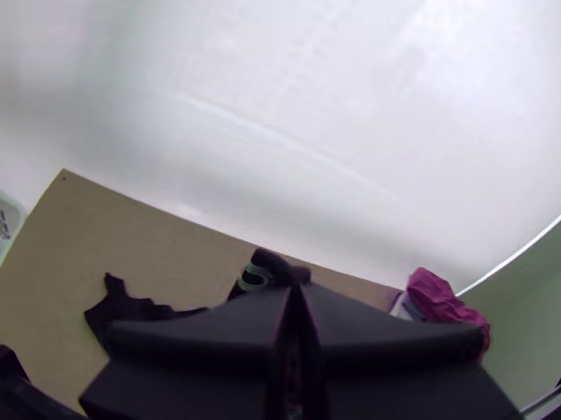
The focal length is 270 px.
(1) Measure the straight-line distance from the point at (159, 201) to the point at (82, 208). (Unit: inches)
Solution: about 7.5 inches
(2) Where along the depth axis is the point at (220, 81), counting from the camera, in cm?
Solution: about 39.7 centimetres
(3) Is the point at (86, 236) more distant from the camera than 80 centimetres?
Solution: no
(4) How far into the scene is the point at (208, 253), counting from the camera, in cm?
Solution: about 52.5 centimetres
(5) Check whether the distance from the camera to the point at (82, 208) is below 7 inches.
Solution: no
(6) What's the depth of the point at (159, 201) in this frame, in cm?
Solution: about 57.9 centimetres
